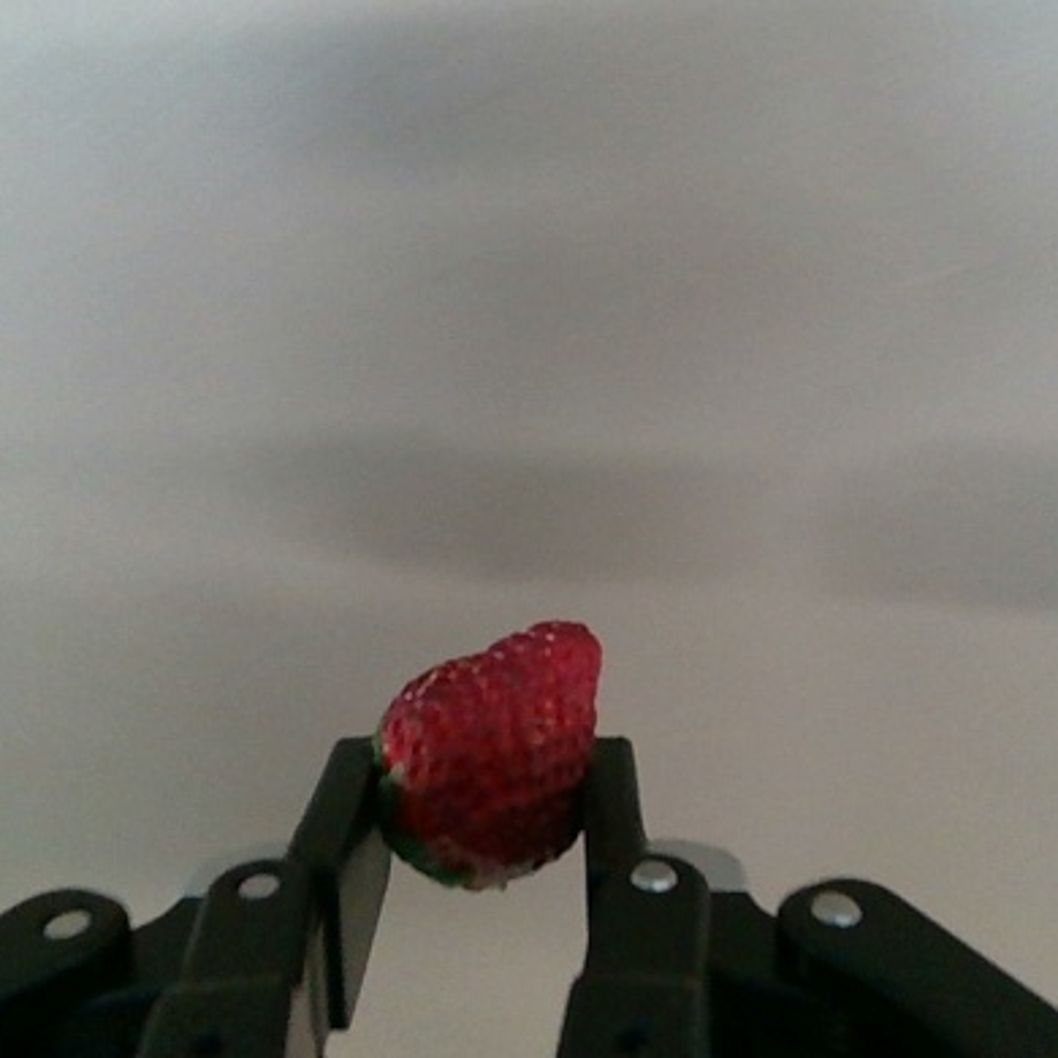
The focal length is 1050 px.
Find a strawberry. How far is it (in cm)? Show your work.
Position in the image: (492, 747)
Endpoints: (486, 649), (486, 888)
Size in the image = 888 − 649 = 239 px
Physical size ≈ 3.2 cm
Depth = focal length × physical size / size in the image = 1050 × 3.2 / 239 = 14.1 cm
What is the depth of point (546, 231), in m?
0.23
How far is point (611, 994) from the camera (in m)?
0.09
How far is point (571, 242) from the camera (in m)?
0.23
